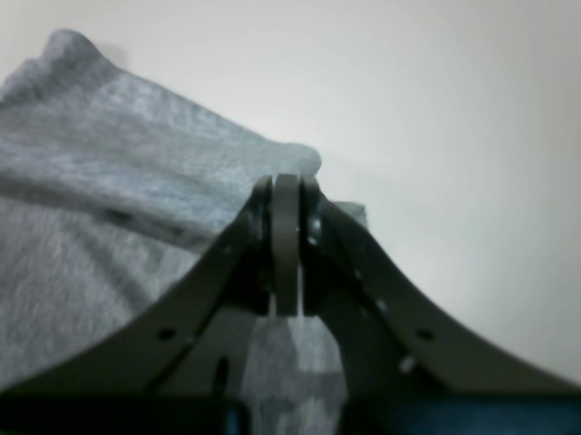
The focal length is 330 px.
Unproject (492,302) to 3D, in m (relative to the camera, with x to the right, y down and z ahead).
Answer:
(0.149, 0.063, 0.234)

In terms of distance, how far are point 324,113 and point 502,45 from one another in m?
0.168

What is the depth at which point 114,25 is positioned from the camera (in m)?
0.205

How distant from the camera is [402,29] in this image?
0.241 meters

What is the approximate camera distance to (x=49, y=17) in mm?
201

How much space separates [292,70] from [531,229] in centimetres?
21.7

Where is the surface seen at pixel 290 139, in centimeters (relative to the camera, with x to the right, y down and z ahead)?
(0.0, -5.1, 21.8)

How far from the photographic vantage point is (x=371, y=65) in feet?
0.766

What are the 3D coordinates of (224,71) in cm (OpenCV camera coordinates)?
(-4.1, -9.3, 21.4)

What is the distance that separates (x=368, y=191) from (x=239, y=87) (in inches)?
4.26

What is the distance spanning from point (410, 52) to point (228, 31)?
5.14 inches

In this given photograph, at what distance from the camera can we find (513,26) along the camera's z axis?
26.1 centimetres

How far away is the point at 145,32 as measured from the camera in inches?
8.20

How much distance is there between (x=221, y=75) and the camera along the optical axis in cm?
21.3

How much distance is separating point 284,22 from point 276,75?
0.038 metres

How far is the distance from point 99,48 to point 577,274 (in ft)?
1.221

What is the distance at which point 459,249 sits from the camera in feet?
0.766

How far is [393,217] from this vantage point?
226mm
